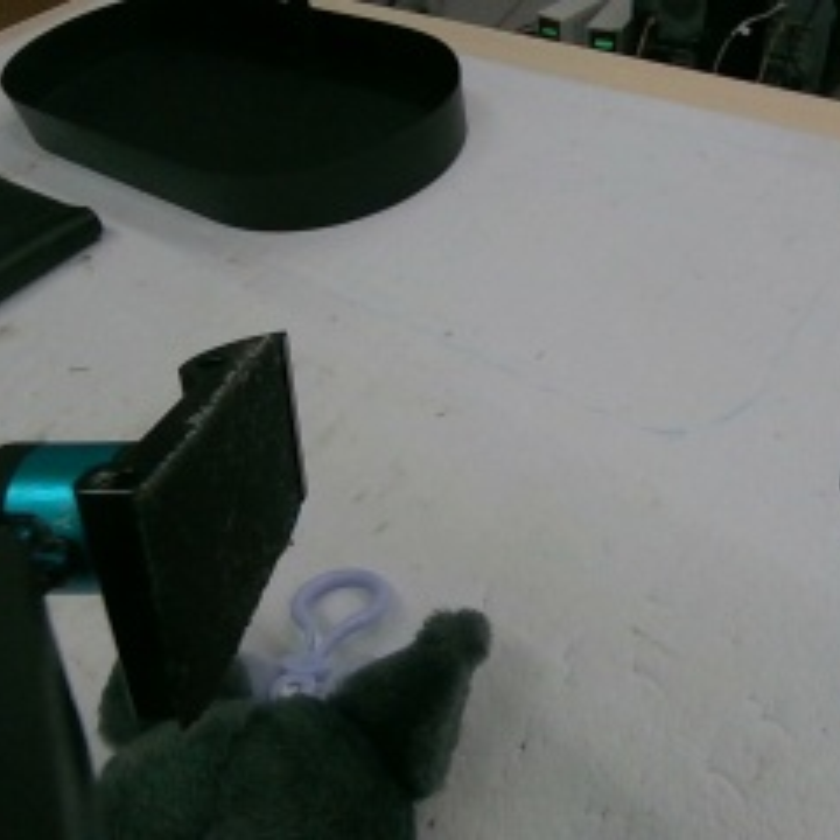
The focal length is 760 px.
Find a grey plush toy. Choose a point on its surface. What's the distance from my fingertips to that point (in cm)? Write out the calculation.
Where the fingertips would meet: at (573, 463), depth ≈ 11.2 cm
Grey plush toy: at (288, 768), depth ≈ 14.3 cm
Ahead = object depth - fingertip depth = 14.3 - 11.2 = 3.1 cm
Right of the fingertips ≈ -5.1 cm
Down from the fingertips ≈ 5.9 cm
Straight-line distance = √(ahead² + right² + down²) = √(3.1² + (-5.1)² + 5.9²) = 8.4 cm
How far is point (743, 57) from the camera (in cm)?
155.5
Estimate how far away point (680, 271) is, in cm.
30.4
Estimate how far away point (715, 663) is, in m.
0.20
